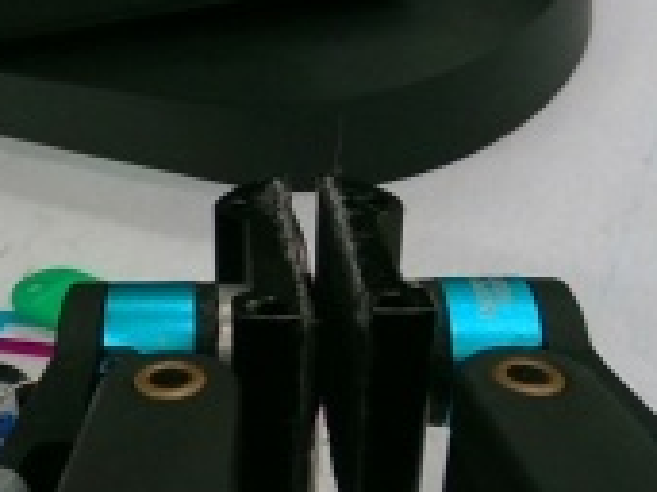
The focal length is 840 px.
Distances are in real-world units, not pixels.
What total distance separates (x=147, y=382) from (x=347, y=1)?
24.9 cm

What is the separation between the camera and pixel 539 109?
0.789 feet

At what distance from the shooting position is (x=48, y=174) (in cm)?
26.2

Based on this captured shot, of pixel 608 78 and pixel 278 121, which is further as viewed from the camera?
pixel 608 78

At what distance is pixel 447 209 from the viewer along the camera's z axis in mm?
221

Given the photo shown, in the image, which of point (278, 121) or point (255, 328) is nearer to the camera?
point (255, 328)

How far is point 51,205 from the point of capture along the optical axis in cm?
25.1

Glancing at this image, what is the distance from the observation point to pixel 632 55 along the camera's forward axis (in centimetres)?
25.4

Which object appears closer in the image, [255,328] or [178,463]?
[178,463]

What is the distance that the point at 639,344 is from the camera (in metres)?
0.18

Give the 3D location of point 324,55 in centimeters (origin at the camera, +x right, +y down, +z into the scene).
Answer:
(-0.2, -6.2, 28.1)

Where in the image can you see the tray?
(190, 82)

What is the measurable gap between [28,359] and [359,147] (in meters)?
0.10

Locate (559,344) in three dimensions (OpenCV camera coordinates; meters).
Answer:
(0.024, 0.011, 0.092)

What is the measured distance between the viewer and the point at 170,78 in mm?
289

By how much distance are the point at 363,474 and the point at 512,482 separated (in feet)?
0.08

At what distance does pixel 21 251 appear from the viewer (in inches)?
9.38

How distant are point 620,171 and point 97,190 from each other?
0.15 m
